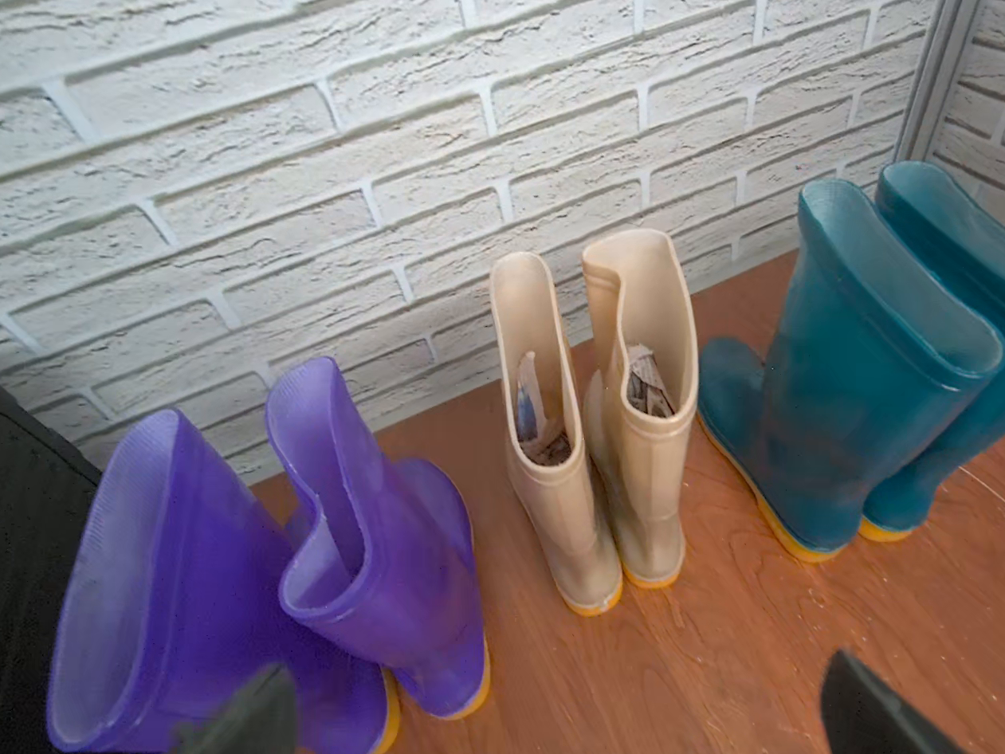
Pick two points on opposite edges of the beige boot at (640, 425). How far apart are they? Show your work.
Actual size ~ 28.2 cm
Edge pixels: (639, 229), (641, 586)
Size in pixels = sqrt((641 - 639)**2 + (586 - 229)**2) = 357 px
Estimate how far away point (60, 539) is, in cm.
40.0
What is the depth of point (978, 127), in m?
0.683
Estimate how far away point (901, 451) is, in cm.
33.6
